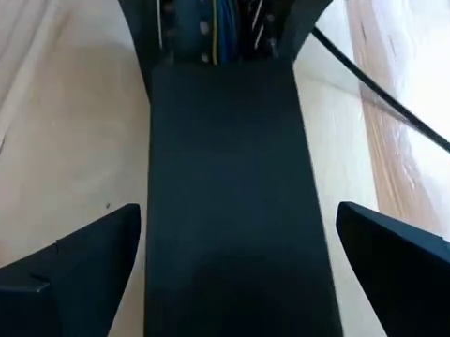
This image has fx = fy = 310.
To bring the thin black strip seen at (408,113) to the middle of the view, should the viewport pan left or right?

Right

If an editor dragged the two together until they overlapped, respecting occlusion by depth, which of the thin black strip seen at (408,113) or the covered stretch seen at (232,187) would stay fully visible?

The covered stretch

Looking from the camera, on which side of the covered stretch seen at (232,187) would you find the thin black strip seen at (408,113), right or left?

Right

